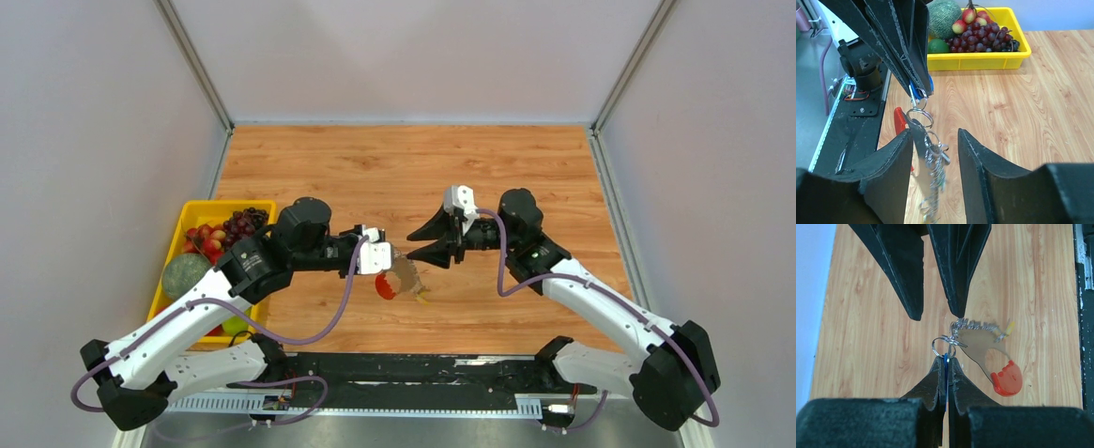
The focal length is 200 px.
How far ahead of your fingertips is the blue key @ x=914, y=91, counting only the way the gripper faces? Round it.
Answer: 3 cm.
If the jaws kept going straight ahead, would they pass within 0.83 cm of the blue key @ x=914, y=91? (Y/N)
Answer: N.
